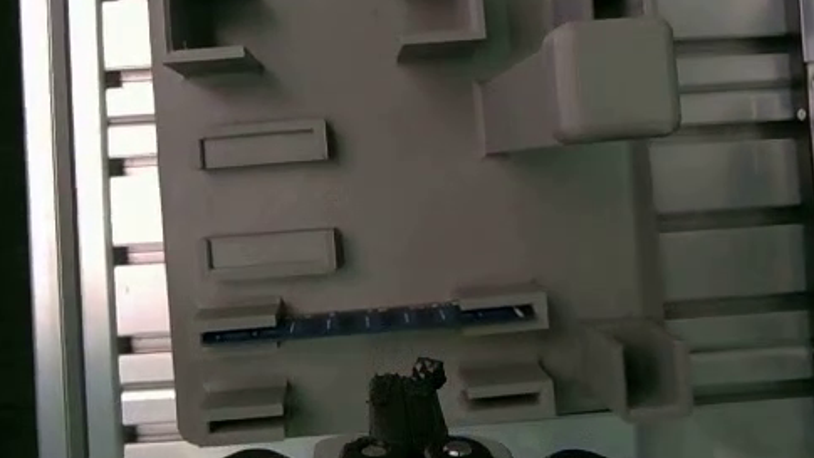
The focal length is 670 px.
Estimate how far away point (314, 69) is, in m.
0.295
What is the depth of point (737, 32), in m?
0.306
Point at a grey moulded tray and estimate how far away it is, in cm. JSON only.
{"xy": [403, 158], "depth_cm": 29.4}
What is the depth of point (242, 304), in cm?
28.8
